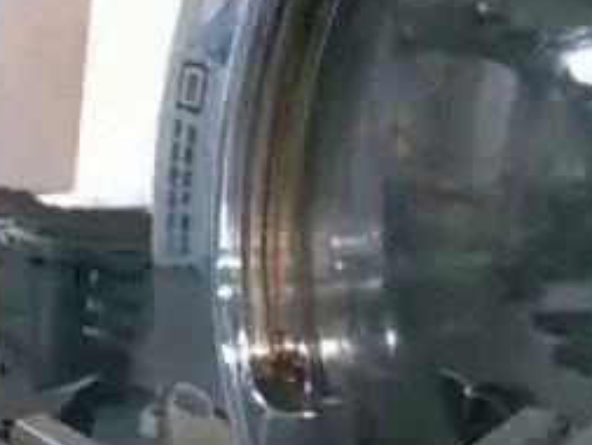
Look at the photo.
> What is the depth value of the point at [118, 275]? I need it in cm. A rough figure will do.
153
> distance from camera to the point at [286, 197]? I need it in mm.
348
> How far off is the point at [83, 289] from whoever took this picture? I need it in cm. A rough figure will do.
151
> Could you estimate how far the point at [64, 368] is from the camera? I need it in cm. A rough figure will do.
153
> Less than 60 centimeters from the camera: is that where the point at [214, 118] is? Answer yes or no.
yes
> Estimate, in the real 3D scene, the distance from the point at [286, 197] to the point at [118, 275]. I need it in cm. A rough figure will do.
124
